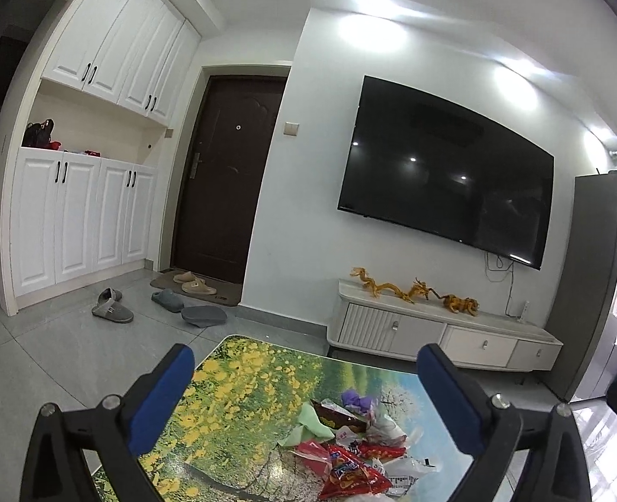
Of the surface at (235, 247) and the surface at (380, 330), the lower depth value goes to the surface at (380, 330).
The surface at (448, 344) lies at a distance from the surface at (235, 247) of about 1.9 metres.
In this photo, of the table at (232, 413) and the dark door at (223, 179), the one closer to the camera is the table.
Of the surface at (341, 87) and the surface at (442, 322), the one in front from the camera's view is the surface at (442, 322).
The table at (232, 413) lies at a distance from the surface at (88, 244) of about 1.8 metres.
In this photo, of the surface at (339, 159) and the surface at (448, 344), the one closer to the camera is the surface at (448, 344).
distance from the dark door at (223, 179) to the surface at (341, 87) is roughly 1.3 metres
